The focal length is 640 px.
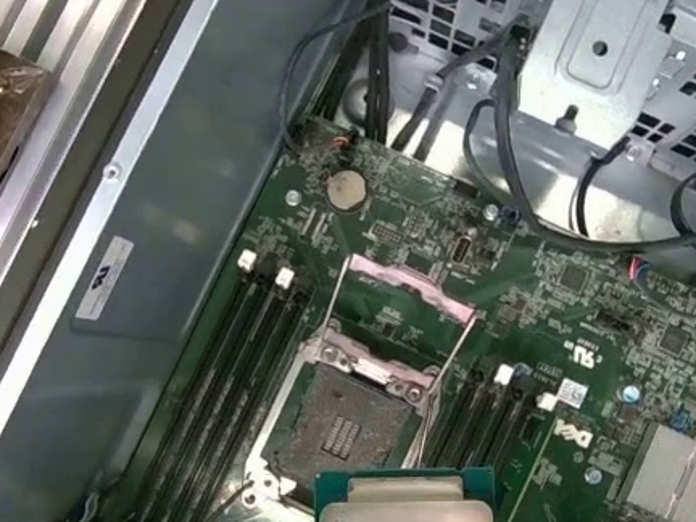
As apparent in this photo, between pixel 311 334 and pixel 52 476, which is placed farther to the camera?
pixel 311 334

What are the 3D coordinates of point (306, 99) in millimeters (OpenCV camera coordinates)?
(-21, -84, 341)

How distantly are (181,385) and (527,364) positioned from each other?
0.174 metres

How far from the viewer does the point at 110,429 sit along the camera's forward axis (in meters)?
0.289

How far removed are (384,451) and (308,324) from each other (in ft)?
0.241

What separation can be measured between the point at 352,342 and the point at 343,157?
0.316 ft

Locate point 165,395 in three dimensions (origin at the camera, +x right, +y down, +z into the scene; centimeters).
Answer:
(-9.2, 6.8, 32.1)

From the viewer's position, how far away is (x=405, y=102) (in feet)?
1.167

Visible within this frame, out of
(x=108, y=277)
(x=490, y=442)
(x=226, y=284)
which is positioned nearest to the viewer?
(x=108, y=277)

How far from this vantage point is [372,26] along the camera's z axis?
1.147 feet

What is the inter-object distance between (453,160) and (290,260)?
102 millimetres

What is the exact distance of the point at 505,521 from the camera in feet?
0.987

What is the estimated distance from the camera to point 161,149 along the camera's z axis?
202 millimetres

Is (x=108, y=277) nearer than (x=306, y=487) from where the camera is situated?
Yes

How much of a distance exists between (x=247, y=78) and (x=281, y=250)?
3.90 inches

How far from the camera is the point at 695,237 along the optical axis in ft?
0.984

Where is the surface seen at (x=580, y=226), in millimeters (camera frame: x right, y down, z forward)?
(120, -18, 327)

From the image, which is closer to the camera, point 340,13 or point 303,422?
point 303,422

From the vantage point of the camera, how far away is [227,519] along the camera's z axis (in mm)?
309

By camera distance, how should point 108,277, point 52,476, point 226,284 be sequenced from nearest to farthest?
point 108,277
point 52,476
point 226,284

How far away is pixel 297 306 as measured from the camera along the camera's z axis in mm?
320

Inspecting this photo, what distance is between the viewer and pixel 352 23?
0.327m

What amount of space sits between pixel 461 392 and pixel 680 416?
0.360 ft
